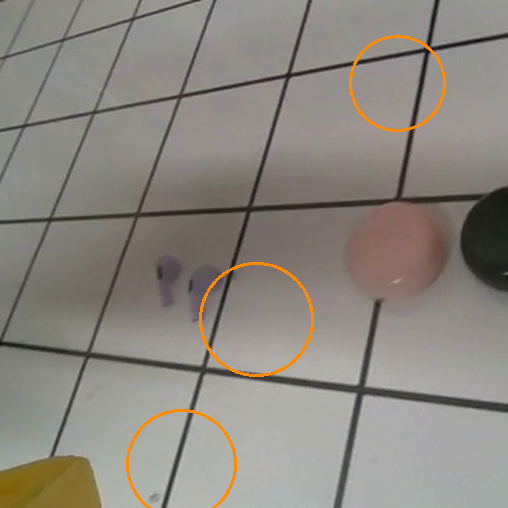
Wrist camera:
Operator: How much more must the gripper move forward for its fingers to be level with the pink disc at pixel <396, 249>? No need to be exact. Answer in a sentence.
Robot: That'd be 192 millimeters.
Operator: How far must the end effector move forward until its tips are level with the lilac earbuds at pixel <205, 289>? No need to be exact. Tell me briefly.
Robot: 245 millimeters from the fingertips.
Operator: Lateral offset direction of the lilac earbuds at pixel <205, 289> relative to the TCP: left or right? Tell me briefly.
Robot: Left, judging by the image.
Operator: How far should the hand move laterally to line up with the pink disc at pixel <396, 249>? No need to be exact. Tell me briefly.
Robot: Just about 25 millimeters to the right.
